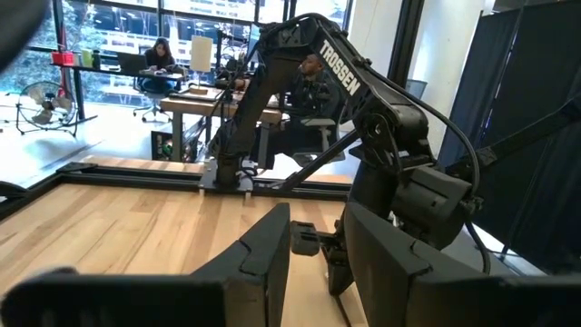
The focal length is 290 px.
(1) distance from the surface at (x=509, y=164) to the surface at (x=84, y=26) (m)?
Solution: 4.94 meters
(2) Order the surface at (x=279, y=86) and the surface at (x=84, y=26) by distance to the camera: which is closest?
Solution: the surface at (x=279, y=86)
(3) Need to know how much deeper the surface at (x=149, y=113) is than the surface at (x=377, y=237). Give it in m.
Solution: 3.76 meters
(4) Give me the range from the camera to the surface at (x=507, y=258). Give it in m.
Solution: 2.13 meters
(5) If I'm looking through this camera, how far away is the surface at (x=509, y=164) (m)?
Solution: 2.23 meters
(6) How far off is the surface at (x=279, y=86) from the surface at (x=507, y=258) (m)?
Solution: 2.40 meters
